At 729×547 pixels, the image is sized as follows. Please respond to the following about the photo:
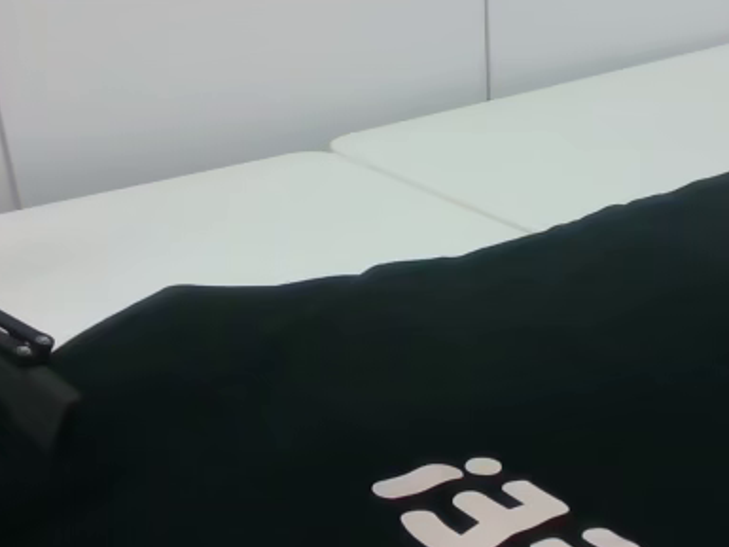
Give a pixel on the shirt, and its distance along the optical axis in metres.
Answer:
(565, 351), 0.514 metres

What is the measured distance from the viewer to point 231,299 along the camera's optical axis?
0.59 metres

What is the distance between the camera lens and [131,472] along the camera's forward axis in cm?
44.1

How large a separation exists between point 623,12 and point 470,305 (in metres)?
0.55

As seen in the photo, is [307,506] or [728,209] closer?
[307,506]

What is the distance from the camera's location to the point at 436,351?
52.3 centimetres

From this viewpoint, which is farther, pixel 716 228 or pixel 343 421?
pixel 716 228

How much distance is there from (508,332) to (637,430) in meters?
0.11

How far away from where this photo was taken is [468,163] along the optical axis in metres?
0.81

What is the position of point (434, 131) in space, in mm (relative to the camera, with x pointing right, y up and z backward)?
(55, 111, -897)

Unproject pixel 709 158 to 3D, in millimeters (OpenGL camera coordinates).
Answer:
(234, 78, -772)

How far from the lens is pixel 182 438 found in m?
0.46

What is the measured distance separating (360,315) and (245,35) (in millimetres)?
374

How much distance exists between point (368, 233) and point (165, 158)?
0.802 feet

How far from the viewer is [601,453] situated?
43.0 cm

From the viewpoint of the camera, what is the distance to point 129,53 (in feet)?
2.74

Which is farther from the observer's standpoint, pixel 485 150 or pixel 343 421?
pixel 485 150

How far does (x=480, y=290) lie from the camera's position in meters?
0.59
